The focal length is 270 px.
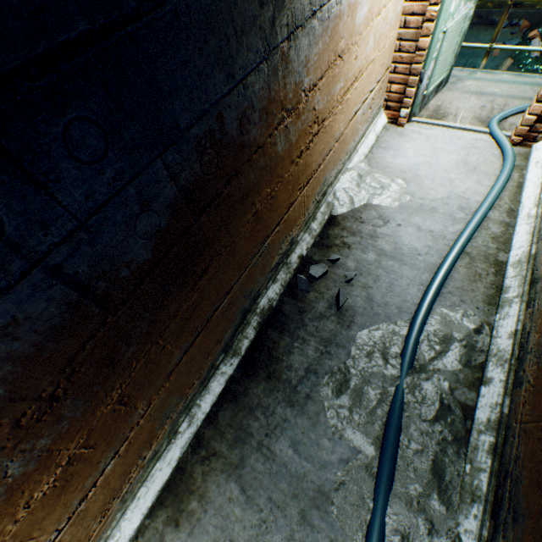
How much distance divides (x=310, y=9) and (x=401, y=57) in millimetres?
2129

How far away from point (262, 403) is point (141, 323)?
3.85 ft

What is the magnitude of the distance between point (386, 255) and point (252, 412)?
1706 mm

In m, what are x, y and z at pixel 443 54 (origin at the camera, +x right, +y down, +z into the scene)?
(1.92, -2.41, 3.02)

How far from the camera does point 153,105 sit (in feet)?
2.75

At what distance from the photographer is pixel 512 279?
2070mm

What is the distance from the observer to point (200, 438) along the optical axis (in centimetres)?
187

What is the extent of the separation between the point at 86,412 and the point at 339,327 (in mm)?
1664

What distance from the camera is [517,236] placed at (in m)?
2.28

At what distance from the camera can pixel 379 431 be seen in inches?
67.8

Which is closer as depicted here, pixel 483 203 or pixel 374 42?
pixel 374 42

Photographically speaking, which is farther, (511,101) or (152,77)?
(511,101)

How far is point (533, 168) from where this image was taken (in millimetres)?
2629

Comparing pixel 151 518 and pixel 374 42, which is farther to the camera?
pixel 374 42

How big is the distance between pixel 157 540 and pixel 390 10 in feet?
13.9

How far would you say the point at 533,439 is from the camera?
1.30m

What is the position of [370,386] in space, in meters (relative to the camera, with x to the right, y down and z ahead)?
(0.67, 0.78, 1.82)

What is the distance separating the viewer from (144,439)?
1.51 m

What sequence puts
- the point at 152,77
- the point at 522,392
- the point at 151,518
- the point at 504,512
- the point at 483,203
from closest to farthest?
the point at 152,77 → the point at 504,512 → the point at 522,392 → the point at 151,518 → the point at 483,203

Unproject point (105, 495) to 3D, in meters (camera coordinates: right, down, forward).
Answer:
(-0.85, 1.16, 1.40)

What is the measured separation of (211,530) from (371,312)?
1769mm

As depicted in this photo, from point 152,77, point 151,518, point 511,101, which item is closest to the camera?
point 152,77

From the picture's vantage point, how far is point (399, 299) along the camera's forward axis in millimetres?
2197
